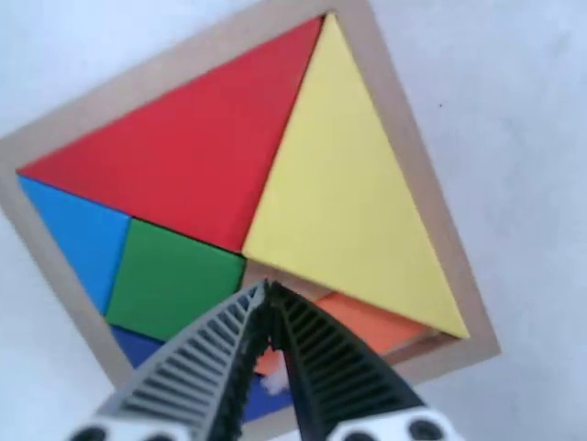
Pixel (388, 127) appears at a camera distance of 0.119 metres.
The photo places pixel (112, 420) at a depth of 0.075 metres.
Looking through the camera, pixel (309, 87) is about 0.116 metres away.
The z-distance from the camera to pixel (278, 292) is 0.121 metres.
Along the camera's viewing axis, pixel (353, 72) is 0.115 metres out.
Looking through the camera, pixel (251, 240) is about 0.126 metres away.
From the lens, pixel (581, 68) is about 0.117 metres away.
